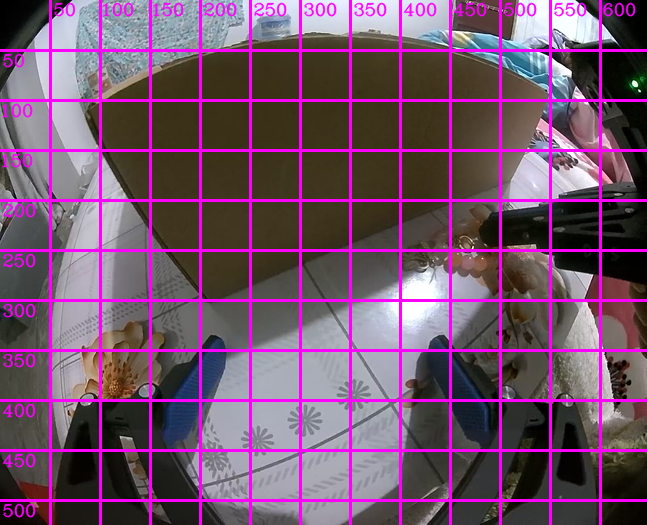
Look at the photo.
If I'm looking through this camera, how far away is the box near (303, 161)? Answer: About 8.3 cm
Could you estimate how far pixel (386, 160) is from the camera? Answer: About 10.2 cm
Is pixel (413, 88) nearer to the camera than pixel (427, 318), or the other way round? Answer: Pixel (413, 88)
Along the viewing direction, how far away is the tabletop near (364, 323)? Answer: About 12.2 cm
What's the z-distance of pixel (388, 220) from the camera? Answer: About 14.7 cm
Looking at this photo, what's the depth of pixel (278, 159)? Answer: About 7.7 cm
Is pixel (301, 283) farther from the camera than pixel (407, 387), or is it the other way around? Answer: Pixel (301, 283)
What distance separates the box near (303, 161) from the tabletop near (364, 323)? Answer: About 8.1 cm
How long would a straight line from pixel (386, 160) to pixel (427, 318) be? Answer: About 8.1 cm
